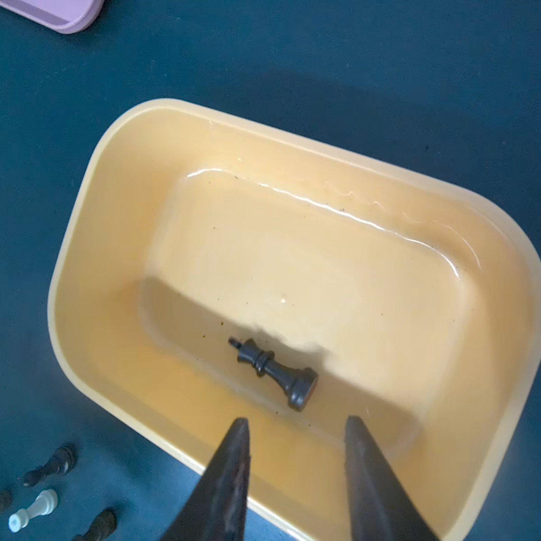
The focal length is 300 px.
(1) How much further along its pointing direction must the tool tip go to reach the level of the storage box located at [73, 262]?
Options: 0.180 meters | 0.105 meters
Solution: 0.105 meters
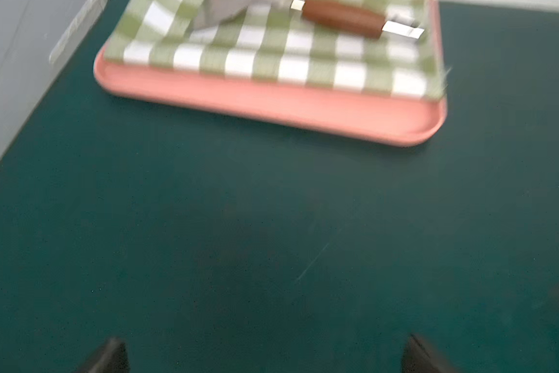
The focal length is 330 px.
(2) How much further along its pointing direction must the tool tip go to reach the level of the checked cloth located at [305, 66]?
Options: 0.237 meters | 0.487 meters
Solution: 0.237 meters
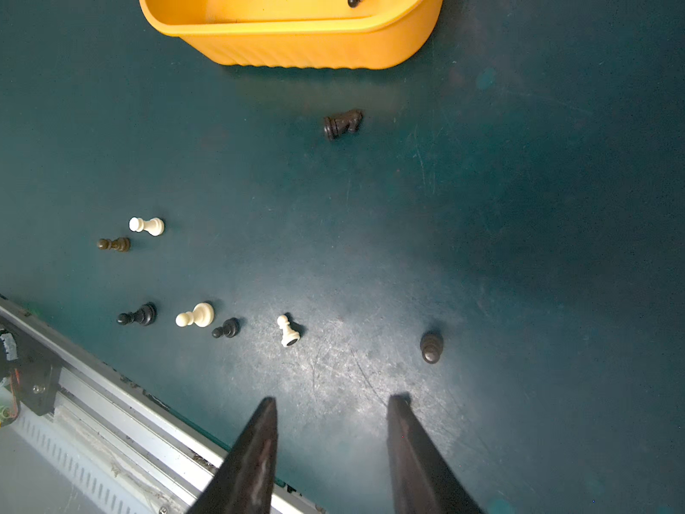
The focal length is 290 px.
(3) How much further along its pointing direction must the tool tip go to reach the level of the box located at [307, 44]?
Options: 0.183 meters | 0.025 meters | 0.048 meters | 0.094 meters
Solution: 0.183 meters
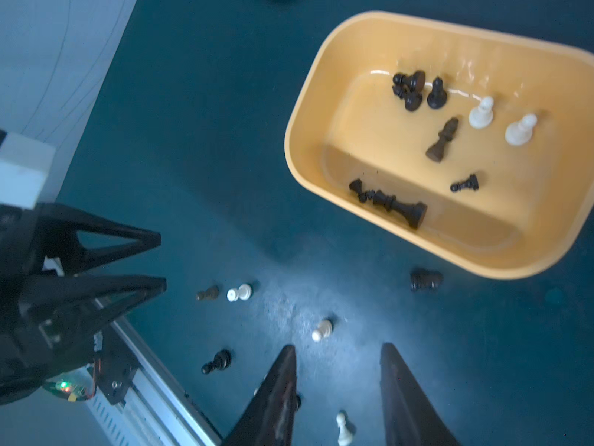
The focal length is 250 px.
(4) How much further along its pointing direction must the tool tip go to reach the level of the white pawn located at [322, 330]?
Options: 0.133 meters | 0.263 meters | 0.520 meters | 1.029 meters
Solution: 0.133 meters
